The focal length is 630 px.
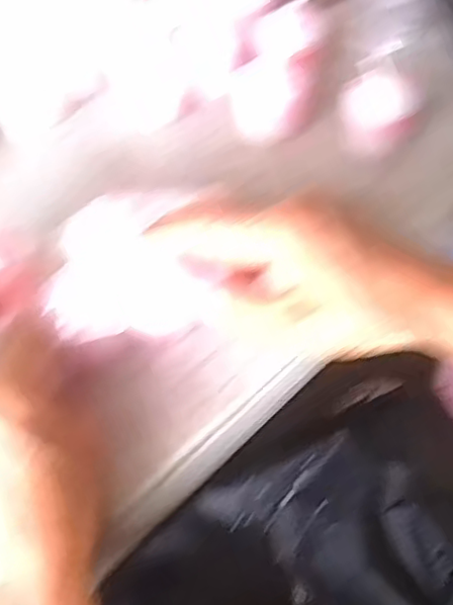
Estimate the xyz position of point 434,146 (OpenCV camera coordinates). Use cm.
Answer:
(12.7, -9.6, 37.5)

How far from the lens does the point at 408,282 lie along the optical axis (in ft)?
0.833

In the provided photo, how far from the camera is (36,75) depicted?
419 millimetres

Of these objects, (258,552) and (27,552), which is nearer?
(27,552)

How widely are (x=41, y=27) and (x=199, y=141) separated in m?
0.146

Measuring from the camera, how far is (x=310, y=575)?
1.452 ft

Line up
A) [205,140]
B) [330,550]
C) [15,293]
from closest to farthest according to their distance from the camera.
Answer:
1. [15,293]
2. [205,140]
3. [330,550]

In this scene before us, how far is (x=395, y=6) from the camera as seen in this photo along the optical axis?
423 mm

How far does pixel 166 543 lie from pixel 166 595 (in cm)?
3.2

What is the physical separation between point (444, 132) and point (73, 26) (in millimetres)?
259

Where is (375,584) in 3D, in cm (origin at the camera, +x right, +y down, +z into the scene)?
(9.9, 18.7, 41.9)

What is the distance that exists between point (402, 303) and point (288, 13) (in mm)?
233

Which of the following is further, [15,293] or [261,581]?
[261,581]

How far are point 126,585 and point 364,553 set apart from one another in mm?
156

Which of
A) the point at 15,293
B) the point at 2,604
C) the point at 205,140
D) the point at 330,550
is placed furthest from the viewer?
the point at 330,550

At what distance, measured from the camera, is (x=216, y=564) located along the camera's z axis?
44.4 centimetres

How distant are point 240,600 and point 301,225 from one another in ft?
0.970

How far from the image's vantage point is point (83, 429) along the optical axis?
280 mm

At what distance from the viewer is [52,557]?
249 millimetres

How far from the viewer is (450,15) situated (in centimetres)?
43.5

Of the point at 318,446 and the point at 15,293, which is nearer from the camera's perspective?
the point at 15,293

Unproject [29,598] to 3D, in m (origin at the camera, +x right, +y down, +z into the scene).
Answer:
(-0.072, 0.109, 0.244)

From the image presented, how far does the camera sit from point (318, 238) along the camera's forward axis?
0.257 meters
